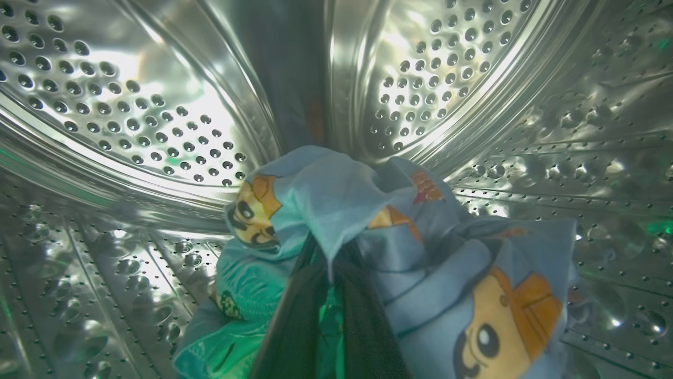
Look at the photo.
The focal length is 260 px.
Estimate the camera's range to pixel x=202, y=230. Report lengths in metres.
approximately 0.244 m
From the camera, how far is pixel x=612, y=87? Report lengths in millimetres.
approximately 173 mm
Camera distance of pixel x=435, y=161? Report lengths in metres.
approximately 0.262 m
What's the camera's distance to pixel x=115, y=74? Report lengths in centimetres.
approximately 18.7 cm
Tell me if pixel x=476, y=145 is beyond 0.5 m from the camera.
no
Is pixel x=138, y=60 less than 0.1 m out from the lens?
no
